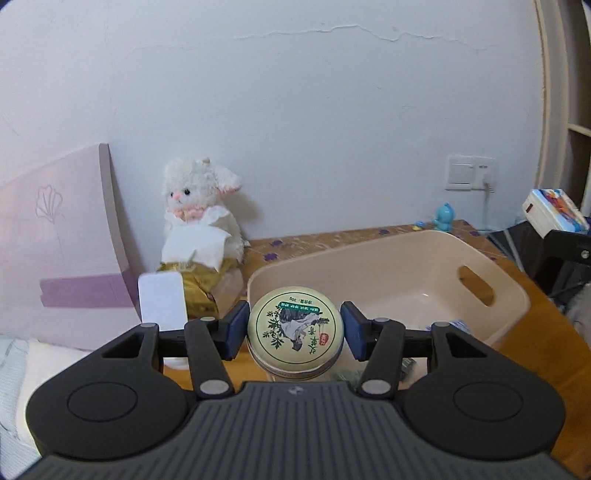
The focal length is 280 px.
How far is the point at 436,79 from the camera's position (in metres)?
0.47

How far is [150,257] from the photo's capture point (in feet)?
2.04

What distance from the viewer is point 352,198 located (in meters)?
0.60

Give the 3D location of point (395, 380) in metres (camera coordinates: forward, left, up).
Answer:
(0.062, -0.026, -0.036)

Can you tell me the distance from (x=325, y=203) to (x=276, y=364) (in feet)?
1.66

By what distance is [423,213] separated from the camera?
0.63m

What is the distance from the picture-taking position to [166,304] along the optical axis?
30.8 cm

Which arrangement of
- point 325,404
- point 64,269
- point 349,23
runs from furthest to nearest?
point 64,269, point 349,23, point 325,404

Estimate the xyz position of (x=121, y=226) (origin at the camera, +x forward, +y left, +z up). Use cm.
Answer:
(57.0, 42.3, 3.6)

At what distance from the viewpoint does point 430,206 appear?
0.62 m

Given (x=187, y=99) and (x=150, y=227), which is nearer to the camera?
(x=187, y=99)

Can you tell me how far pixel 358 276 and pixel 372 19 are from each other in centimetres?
50.2

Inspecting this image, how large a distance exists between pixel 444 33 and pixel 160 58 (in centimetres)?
60.8

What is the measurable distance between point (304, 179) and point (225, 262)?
250 millimetres

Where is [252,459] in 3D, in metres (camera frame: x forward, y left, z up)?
(0.038, 0.008, -0.040)

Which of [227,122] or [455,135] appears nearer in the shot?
[227,122]

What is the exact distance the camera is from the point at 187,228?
1.433ft

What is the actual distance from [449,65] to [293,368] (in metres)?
0.66

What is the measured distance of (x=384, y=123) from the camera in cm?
52.0

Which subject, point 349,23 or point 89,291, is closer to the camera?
point 349,23

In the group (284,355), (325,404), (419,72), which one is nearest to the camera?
(325,404)

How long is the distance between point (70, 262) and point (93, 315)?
15.4 cm

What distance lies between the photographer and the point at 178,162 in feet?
1.46
